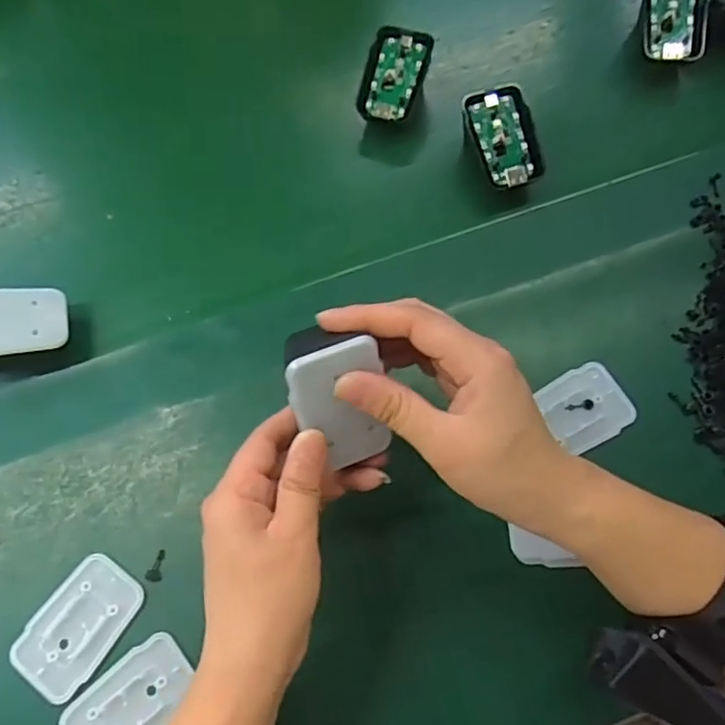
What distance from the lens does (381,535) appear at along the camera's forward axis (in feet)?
1.098

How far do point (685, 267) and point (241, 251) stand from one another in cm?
57.4

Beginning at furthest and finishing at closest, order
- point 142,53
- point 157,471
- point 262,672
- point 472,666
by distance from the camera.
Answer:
point 142,53, point 157,471, point 472,666, point 262,672

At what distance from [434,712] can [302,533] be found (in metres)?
0.130

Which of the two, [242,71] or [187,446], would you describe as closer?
[187,446]

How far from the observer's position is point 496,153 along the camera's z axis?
0.407m

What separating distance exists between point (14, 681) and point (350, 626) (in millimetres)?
181

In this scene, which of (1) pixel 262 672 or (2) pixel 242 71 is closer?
(1) pixel 262 672

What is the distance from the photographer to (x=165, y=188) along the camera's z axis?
0.768 m

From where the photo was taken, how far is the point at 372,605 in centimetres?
32.5

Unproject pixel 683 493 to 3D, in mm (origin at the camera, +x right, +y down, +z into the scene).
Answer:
(188, 77, 349)

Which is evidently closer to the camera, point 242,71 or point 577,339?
point 577,339

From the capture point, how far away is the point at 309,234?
32.01 inches

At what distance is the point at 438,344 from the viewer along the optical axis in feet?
0.861

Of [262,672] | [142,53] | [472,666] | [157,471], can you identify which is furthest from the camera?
[142,53]

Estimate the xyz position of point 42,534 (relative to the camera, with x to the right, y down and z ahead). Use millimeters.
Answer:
(-185, 99, 345)

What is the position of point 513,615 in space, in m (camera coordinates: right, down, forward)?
(0.082, 0.137, 0.322)

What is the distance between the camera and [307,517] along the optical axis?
267 millimetres

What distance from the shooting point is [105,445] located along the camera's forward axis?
1.185 ft

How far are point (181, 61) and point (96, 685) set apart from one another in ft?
2.152

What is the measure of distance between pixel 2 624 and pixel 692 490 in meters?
0.399

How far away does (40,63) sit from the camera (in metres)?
0.642

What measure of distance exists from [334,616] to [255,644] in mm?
84
